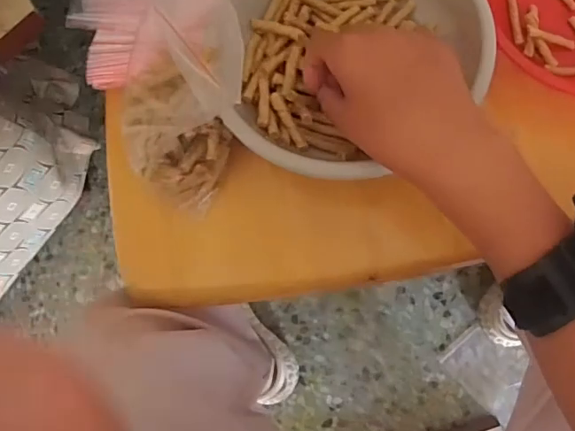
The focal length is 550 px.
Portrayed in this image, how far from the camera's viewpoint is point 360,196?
0.394 m

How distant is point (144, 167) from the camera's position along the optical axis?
0.383 meters

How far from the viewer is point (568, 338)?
239mm

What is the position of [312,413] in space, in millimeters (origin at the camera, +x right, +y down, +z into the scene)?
(31, 304, 801)

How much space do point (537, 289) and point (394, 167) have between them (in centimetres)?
10.1

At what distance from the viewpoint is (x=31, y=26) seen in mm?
464

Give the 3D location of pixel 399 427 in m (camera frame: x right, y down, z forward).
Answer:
(0.161, 0.323, 0.769)

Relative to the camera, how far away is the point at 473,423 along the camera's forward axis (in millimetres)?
749

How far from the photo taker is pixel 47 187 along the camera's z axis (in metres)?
0.732

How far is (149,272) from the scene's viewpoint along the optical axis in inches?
16.52

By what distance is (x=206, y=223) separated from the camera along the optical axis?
40.5 cm

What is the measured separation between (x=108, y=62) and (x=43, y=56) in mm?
501

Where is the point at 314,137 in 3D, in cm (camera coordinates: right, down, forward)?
(1.8, -5.5, 38.4)

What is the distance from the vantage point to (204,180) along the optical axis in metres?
0.394
